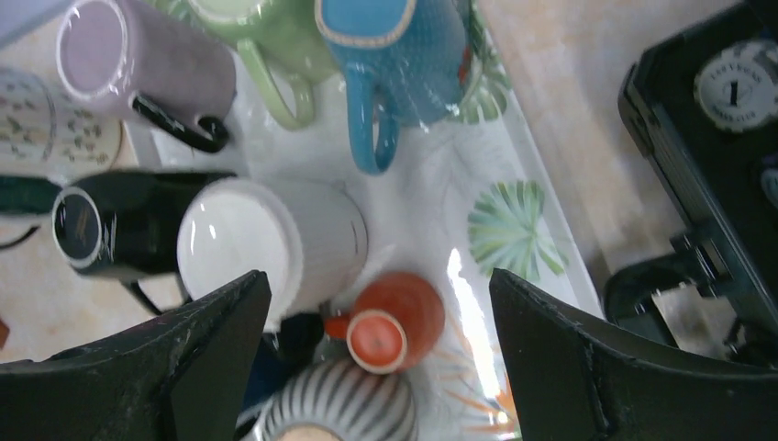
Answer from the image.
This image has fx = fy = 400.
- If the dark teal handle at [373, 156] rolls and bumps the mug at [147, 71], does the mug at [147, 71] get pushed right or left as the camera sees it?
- left
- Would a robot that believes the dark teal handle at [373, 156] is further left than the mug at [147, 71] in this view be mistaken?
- yes
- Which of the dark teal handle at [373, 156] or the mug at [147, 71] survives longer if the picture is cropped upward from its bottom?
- the mug
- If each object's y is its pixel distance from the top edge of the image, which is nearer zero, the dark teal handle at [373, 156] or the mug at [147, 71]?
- the mug
